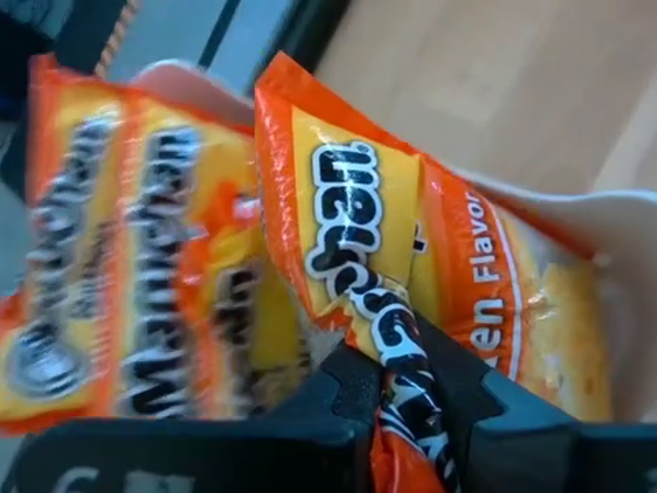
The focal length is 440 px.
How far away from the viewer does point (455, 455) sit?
6.4 cm

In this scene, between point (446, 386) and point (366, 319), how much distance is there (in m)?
0.022

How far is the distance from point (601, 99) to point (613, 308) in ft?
0.246

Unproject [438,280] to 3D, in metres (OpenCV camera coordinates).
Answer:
(0.026, 0.008, 0.104)

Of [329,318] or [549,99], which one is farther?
[549,99]

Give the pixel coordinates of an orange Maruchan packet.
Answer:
(453, 260)

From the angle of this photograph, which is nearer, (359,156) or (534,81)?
(359,156)

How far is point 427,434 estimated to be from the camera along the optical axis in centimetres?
6.8

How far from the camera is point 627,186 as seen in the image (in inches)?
5.78

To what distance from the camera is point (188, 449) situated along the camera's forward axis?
36 millimetres

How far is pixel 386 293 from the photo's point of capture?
8.9cm

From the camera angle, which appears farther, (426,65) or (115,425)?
(426,65)

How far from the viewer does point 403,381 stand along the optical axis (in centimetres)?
7.3

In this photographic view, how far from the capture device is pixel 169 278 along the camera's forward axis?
0.400 feet

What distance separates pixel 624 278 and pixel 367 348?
0.380ft

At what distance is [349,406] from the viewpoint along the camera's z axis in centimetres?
6.2

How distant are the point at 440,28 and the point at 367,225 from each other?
135 mm

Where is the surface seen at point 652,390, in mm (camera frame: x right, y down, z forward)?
(105, 47, 137)
